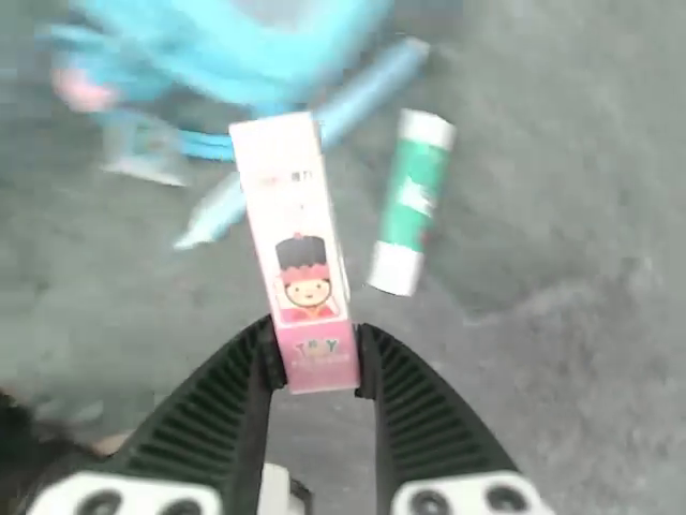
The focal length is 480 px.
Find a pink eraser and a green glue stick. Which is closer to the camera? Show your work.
Pink eraser: at (277, 149), depth ≈ 10.4 cm
Green glue stick: at (424, 138), depth ≈ 22.4 cm
Comparison: 10.4 < 22.4
Answer: pink eraser
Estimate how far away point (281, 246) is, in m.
0.111
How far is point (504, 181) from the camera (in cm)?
24.2
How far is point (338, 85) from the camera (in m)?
0.227
